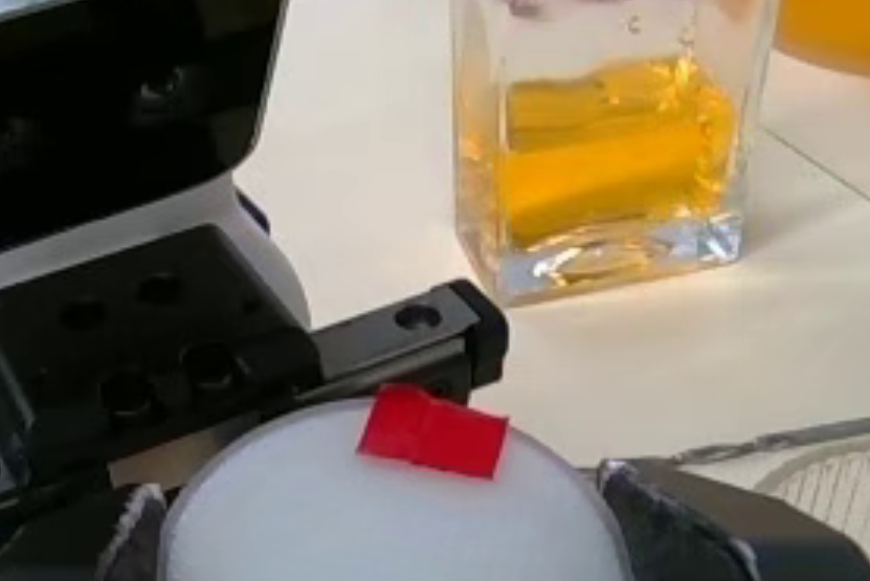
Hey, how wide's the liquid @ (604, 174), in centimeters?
9.0 centimeters

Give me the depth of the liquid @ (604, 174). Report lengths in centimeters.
40.9 centimeters

